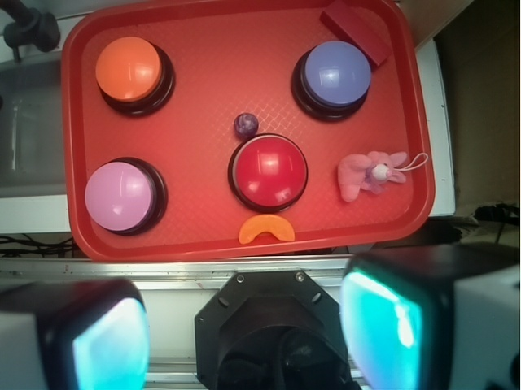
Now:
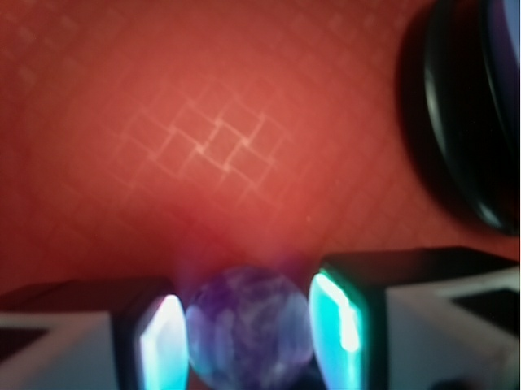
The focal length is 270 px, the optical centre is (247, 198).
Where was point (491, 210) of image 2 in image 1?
[309, 108]
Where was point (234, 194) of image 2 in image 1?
[246, 102]
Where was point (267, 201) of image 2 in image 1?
[254, 104]
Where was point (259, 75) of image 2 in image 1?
[255, 77]
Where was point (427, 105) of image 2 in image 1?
[293, 83]
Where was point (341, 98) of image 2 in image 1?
[275, 82]
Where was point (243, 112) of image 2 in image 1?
[250, 85]
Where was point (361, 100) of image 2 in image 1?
[280, 83]
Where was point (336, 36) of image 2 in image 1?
[275, 67]
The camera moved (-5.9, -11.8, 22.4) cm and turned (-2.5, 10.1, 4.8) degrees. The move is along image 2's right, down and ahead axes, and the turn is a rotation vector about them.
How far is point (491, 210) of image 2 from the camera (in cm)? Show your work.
Same point in image 1: (309, 108)
Lens distortion: too large to triangulate
Depth ≈ 6.8 cm
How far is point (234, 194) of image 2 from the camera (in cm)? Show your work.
Same point in image 1: (246, 102)
Lens distortion: small
Without the rotation = (246, 102) rotated by (2.5, -10.1, -4.8) degrees = (189, 89)
Parallax in y = 89 - 194 = -105 px
Pixels from centre = 89 - 198 = -109 px
Depth = (focal length · move down - pixels from centre · move ahead) / parallax = (270 · (-11.8) - (-109) · 22.4) / (-105) = (-3186 - (-2441.6)) / (-105) = -744.4 / (-105) = 7.1 cm
